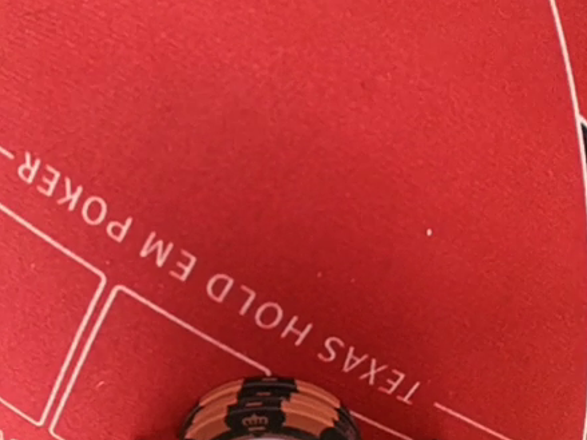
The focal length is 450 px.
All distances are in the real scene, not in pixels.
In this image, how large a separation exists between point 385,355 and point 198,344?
0.04 m

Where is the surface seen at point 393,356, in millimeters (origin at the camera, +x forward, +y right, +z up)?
(86, 20, -27)

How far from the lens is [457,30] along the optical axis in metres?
0.07

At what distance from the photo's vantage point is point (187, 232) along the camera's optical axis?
81 mm

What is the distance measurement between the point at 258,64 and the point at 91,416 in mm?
81

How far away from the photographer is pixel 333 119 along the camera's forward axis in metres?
0.08

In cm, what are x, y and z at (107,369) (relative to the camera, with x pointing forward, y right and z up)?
(8.5, -3.9, -3.1)

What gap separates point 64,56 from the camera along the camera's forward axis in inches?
2.91

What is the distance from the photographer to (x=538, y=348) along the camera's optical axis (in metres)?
0.09

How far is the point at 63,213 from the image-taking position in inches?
3.12

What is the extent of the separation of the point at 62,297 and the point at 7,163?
29 mm

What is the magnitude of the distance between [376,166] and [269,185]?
1.9 cm

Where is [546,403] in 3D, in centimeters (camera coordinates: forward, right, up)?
(9.0, 6.0, -4.3)

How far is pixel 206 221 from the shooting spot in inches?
3.16

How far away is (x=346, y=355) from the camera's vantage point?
0.281 feet

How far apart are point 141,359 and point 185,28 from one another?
0.209ft

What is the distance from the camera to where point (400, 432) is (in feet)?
0.29
